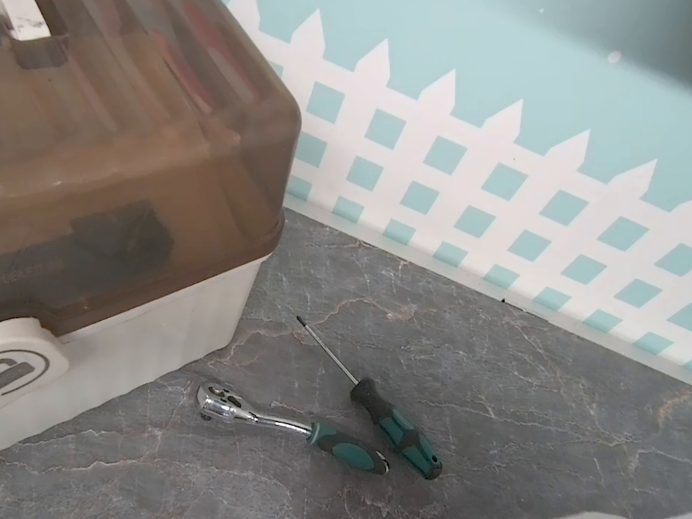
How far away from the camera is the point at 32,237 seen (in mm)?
173

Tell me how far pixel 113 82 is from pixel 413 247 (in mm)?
409

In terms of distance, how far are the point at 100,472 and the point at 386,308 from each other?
280 millimetres

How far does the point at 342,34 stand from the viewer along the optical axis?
1.421ft

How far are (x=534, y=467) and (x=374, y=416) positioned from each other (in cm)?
15.0

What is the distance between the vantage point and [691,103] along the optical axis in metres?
0.43

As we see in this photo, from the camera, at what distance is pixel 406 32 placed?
16.75 inches

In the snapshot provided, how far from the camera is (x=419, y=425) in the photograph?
0.41 metres

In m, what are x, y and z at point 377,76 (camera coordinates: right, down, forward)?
(0.022, -0.144, 0.452)

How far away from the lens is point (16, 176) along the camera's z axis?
16.0 cm

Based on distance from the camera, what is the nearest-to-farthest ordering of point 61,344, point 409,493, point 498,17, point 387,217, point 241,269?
point 61,344 < point 241,269 < point 409,493 < point 498,17 < point 387,217

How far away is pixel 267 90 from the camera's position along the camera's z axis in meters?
0.23

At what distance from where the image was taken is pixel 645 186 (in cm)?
48.3

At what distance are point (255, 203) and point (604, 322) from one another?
483 millimetres

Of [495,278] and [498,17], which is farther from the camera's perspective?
[495,278]

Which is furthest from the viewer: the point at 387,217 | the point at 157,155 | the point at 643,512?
the point at 387,217

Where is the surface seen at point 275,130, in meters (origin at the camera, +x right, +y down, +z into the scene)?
(-0.033, -0.053, 0.225)

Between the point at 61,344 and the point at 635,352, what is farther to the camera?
the point at 635,352

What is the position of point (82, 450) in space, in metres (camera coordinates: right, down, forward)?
(-0.180, 0.122, 0.302)

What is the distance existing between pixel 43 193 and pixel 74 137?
2.4 centimetres

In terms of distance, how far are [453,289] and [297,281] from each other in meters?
0.17

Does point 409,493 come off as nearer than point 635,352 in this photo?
Yes

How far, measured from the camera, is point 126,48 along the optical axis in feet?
0.70
